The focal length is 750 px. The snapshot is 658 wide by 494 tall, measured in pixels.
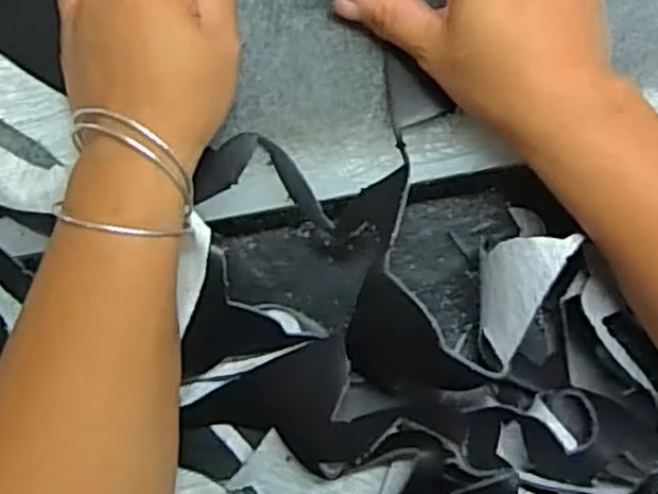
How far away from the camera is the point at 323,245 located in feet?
1.38

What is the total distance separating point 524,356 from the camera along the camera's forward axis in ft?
1.30

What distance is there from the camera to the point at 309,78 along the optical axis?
15.18 inches

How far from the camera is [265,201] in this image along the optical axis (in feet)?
1.26

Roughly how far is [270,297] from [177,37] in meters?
0.15

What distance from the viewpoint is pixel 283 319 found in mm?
417

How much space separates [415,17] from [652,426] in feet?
0.75

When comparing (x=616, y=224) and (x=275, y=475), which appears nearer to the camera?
(x=616, y=224)

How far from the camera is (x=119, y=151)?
0.34 m

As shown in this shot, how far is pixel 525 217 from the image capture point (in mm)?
412

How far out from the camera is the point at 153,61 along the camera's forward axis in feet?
1.09

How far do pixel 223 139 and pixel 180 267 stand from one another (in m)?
0.07

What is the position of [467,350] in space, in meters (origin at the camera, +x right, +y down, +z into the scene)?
(0.076, 0.056, 0.411)

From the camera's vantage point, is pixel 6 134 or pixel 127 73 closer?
pixel 127 73

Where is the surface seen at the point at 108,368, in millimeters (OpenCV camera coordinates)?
(-94, 52, 326)

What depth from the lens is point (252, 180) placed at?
385 millimetres

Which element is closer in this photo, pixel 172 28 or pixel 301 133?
pixel 172 28

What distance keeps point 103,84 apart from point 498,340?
216 mm

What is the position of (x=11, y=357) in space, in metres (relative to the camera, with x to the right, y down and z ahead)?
(-0.138, 0.048, 0.330)

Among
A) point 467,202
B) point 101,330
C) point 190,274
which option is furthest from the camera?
point 467,202

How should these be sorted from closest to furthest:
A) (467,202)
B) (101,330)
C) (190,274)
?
1. (101,330)
2. (190,274)
3. (467,202)

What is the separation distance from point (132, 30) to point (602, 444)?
28.6cm

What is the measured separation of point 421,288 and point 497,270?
0.191 feet
